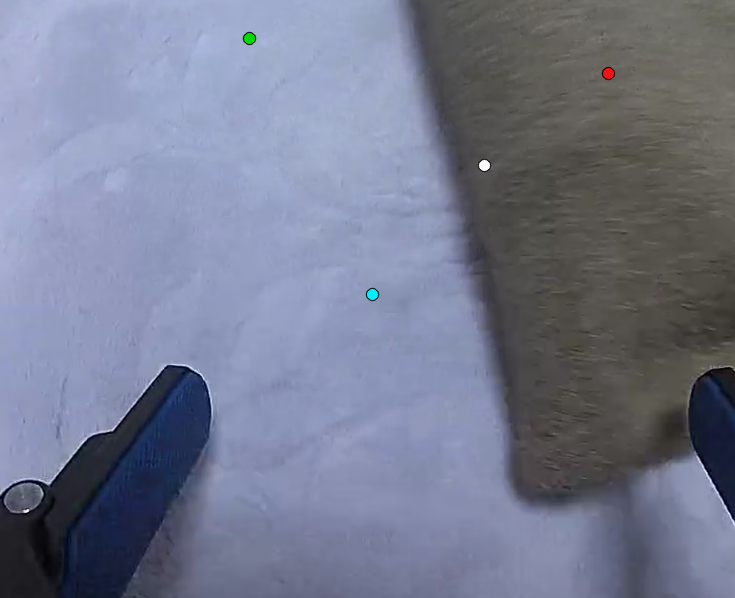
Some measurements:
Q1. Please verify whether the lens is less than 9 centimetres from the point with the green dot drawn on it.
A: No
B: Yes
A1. A: No

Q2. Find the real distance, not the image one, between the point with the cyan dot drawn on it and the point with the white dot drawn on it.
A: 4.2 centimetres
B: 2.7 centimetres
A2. A: 4.2 centimetres

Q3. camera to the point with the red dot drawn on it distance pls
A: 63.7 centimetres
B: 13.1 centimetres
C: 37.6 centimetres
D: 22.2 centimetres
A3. B: 13.1 centimetres

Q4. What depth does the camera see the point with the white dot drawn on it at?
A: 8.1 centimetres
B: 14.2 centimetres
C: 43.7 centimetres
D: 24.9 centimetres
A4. B: 14.2 centimetres

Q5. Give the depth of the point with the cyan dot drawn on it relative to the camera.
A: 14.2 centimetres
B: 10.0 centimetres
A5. A: 14.2 centimetres

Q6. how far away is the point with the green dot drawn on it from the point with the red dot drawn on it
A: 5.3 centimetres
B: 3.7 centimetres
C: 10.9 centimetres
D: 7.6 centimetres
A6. C: 10.9 centimetres

